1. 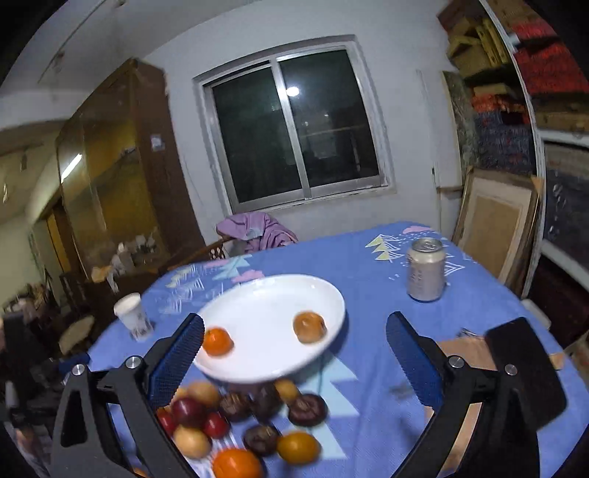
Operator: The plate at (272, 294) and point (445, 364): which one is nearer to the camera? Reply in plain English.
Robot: Of the plate at (272, 294) and point (445, 364), the one in front from the camera's view is point (445, 364).
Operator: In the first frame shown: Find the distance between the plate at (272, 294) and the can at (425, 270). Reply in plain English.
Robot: Between the plate at (272, 294) and the can at (425, 270), the distance is 28.3 cm.
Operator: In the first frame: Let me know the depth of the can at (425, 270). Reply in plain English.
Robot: The range from the camera to the can at (425, 270) is 29.9 cm.
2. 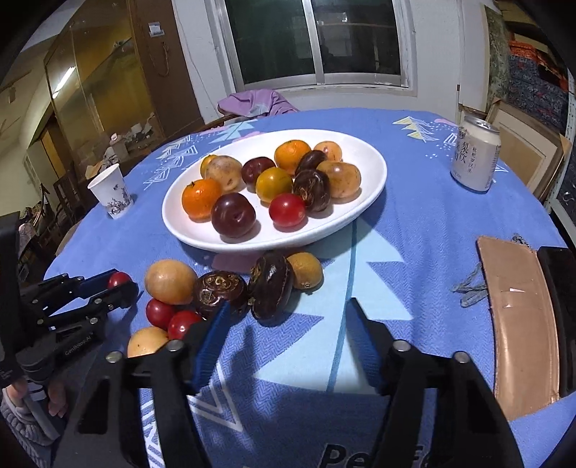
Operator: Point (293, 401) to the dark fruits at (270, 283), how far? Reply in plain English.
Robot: The estimated distance from the dark fruits at (270, 283) to point (293, 401) is 7.6 cm.
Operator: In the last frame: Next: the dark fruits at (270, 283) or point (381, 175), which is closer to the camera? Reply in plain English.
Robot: Out of the dark fruits at (270, 283) and point (381, 175), closest to the camera is the dark fruits at (270, 283).
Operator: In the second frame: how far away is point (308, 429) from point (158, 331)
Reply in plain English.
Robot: Point (158, 331) and point (308, 429) sit about 12.0 cm from each other.
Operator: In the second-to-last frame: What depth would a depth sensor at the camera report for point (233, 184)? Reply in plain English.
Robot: From the lens, point (233, 184) is about 159.4 cm away.
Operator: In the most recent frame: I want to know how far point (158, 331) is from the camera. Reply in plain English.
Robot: The estimated depth of point (158, 331) from the camera is 13.1 cm.
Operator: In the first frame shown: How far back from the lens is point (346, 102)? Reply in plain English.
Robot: The distance between the lens and point (346, 102) is 126.2 cm.
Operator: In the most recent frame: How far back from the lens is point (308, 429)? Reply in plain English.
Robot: The z-distance from the camera to point (308, 429) is 9.5 cm.
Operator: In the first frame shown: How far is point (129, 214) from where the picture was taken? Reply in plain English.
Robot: From the look of it, point (129, 214) is 122.1 cm from the camera.
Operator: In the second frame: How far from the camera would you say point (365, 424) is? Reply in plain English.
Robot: Point (365, 424) appears at a camera distance of 9.0 cm.
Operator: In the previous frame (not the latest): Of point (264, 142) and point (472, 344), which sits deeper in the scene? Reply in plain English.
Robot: Comparing how far point (264, 142) and point (472, 344) are from the camera, the farther is point (264, 142).
